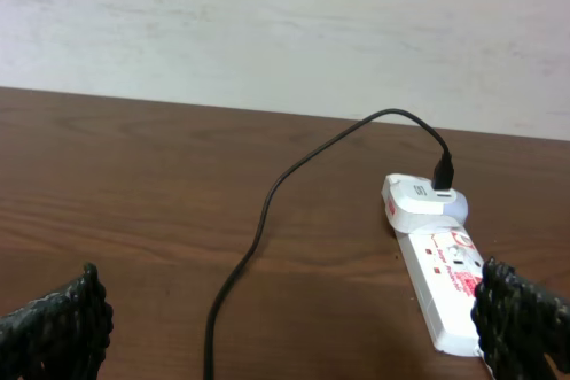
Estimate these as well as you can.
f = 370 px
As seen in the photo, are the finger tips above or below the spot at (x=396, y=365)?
above
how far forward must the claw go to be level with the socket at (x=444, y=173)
23.9 centimetres
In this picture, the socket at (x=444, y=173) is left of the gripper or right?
right
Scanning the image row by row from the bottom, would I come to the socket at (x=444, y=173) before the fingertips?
no
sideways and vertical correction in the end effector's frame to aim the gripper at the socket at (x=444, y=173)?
14.4 centimetres to the right, 7.2 centimetres down
